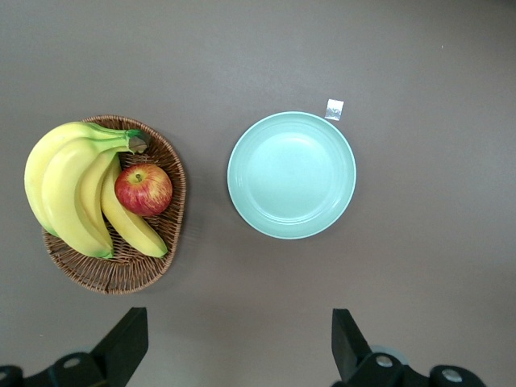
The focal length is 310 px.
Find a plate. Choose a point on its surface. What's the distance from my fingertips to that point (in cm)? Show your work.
Where the fingertips would meet: at (240, 315), depth ≈ 16.4 cm
Plate: at (293, 168), depth ≈ 49.7 cm
Ahead = object depth - fingertip depth = 49.7 - 16.4 = 33.3 cm
Right of the fingertips ≈ 6.2 cm
Down from the fingertips ≈ -10.7 cm
Straight-line distance = √(ahead² + right² + down²) = √(33.3² + 6.2² + (-10.7)²) = 35.5 cm
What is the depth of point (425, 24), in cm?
46.2
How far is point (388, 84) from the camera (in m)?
0.478
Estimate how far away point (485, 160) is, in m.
0.511
